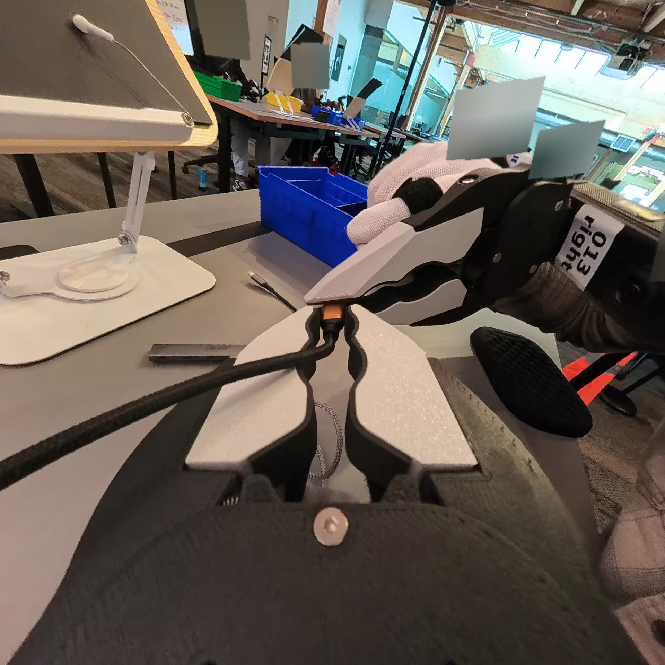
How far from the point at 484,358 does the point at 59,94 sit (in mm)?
518

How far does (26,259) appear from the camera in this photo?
32.2 cm

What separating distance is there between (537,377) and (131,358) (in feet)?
1.626

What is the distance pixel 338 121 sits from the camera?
3.037 meters

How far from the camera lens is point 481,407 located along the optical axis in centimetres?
7.6

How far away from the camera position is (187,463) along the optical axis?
0.063 metres

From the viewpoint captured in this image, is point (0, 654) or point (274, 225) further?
point (274, 225)

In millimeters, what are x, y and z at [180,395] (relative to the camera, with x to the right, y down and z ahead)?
(-37, 15, 67)

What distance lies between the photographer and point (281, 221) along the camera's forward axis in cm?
53.1

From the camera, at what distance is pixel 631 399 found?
1851 millimetres

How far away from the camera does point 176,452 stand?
65 mm

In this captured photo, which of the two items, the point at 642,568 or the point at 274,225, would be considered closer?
the point at 642,568

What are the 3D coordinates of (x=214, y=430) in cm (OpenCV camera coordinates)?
(-2.9, 2.5, 7.0)

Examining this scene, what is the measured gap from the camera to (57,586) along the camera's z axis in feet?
0.502

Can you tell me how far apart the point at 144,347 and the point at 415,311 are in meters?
0.265

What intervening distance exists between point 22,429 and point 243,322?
20.0 cm

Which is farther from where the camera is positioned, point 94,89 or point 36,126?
point 94,89

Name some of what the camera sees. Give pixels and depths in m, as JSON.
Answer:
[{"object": "black strap", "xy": [419, 192], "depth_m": 0.153}, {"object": "white label", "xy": [587, 248], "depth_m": 0.154}, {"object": "plaid sleeve", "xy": [633, 561], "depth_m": 0.210}]
